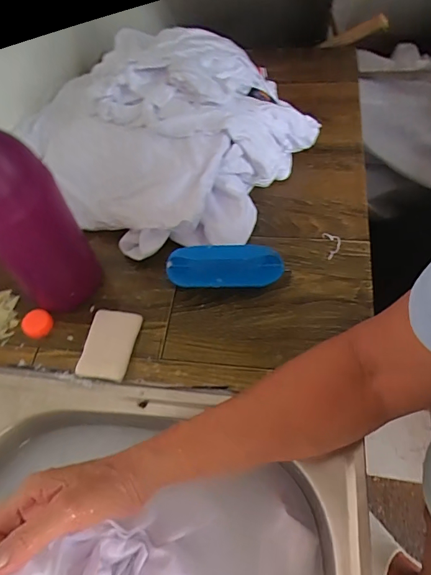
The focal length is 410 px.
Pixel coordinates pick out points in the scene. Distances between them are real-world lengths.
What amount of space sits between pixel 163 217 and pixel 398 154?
0.768 metres

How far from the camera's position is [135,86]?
0.516 m

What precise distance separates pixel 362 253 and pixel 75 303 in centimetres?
34.1

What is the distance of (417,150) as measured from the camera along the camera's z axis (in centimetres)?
99.6

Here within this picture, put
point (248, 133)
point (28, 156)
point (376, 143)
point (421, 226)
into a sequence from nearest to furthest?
point (28, 156) < point (248, 133) < point (421, 226) < point (376, 143)

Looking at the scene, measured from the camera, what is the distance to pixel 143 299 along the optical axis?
0.478 meters

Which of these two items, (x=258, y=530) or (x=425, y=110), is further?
(x=425, y=110)

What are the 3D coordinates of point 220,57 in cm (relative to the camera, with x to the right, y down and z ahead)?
(0.6, -29.0, 52.2)

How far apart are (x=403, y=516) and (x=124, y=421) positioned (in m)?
0.941

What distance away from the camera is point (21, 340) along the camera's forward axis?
462 millimetres

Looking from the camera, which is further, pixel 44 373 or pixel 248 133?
pixel 248 133

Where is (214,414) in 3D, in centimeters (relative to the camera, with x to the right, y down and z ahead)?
(-0.1, 10.3, 33.5)

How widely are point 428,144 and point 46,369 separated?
3.231 ft

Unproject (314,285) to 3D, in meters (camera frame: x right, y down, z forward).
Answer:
(0.112, -0.002, 0.469)

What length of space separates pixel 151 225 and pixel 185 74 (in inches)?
7.44

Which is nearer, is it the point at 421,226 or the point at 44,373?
the point at 44,373

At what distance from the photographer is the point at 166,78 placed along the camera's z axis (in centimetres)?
50.5

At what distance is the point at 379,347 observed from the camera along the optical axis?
31.7cm

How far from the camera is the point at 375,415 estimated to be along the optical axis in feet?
1.123

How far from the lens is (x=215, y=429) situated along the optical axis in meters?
0.334

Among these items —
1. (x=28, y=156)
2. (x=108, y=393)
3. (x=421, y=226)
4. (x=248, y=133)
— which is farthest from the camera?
(x=421, y=226)

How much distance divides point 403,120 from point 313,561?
3.159ft

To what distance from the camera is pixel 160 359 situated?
1.426ft
